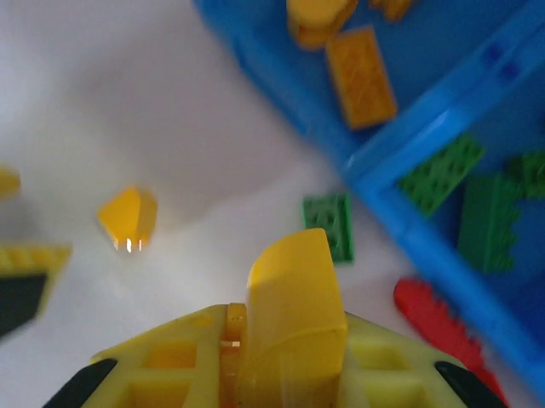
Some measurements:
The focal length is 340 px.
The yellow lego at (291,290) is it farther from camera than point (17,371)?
no

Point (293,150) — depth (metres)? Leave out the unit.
0.25

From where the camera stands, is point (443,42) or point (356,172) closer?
point (356,172)

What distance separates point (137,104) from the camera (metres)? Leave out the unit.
0.26

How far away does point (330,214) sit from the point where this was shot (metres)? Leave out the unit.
0.23

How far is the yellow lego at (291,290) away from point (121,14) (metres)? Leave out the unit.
0.28

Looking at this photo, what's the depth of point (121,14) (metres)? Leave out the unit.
0.26

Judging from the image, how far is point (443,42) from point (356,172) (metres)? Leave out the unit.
0.14

